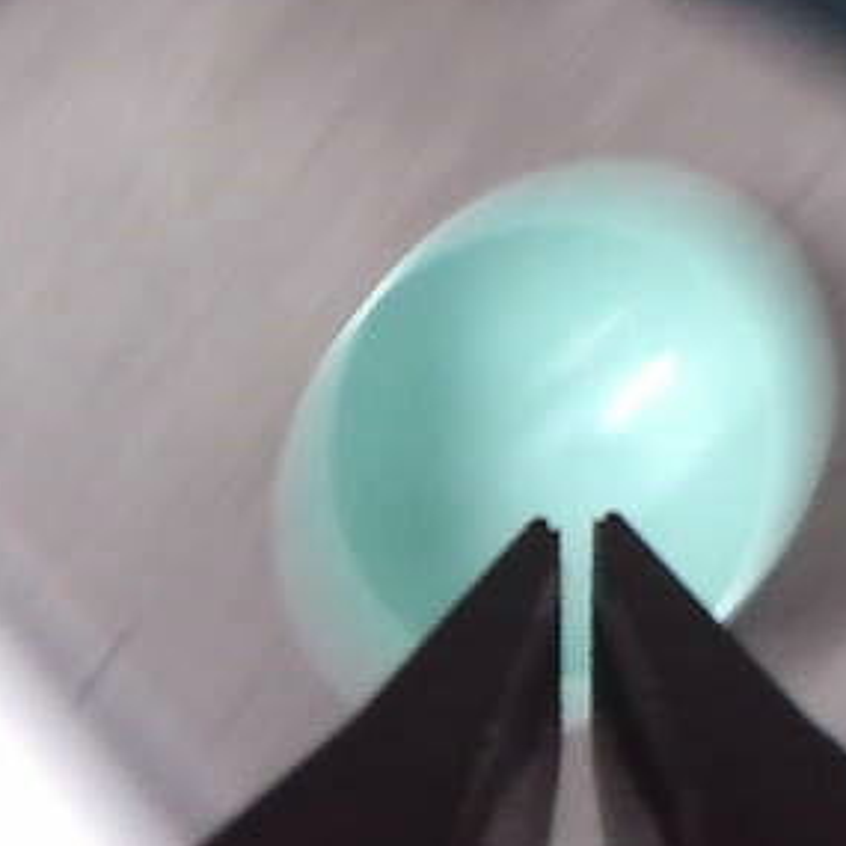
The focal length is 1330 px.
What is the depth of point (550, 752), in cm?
10.7
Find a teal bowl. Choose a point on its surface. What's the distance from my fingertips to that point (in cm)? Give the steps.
Where the fingertips would meet: pixel (580, 560), depth ~ 12.3 cm
Teal bowl: pixel (562, 425), depth ~ 35.0 cm
Ahead = object depth - fingertip depth = 35.0 - 12.3 = 22.7 cm
Right of the fingertips ~ -0.3 cm
Down from the fingertips ~ 1.9 cm
Straight-line distance = sqrt(ahead**2 + right**2 + down**2) = sqrt(22.7**2 + (-0.3)**2 + 1.9**2) = 22.8 cm
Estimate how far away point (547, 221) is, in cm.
32.3
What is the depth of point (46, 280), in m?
0.431
